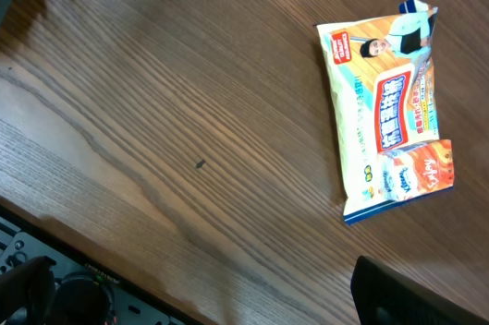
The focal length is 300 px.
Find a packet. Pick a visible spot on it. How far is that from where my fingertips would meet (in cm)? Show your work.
Where the fingertips would meet: pixel (200, 272), depth ≈ 9.5 cm
Packet: pixel (375, 49), depth ≈ 28.7 cm
Forward = object depth − fingertip depth = 28.7 − 9.5 = 19.2 cm
Right of the fingertips ≈ 16.7 cm
Down from the fingertips ≈ -14.7 cm
Distance = √(forward² + right² + down²) = √(19.2² + 16.7² + (-14.7)²) = 29.4 cm
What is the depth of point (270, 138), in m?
0.34
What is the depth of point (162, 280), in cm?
36.7
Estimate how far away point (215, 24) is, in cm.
31.5
